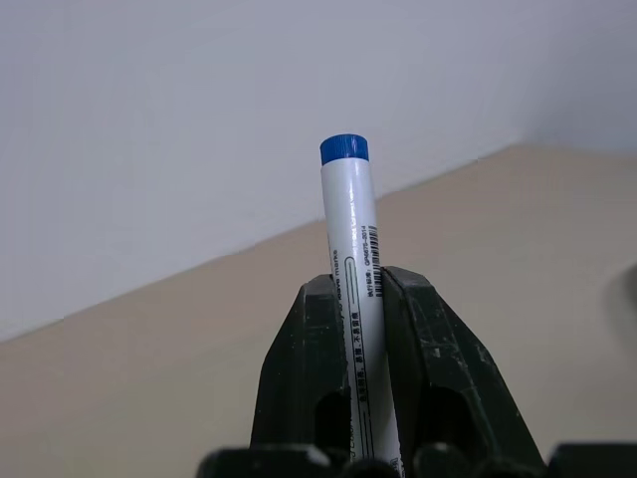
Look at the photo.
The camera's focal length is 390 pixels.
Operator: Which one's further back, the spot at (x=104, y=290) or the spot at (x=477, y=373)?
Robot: the spot at (x=104, y=290)
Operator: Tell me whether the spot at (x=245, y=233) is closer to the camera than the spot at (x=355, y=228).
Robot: no
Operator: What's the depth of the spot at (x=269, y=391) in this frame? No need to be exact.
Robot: about 63 millimetres
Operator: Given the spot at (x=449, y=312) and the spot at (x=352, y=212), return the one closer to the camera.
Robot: the spot at (x=449, y=312)
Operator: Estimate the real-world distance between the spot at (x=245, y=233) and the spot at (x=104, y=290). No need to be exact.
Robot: about 193 millimetres
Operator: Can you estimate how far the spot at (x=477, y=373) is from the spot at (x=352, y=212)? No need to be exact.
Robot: about 48 millimetres
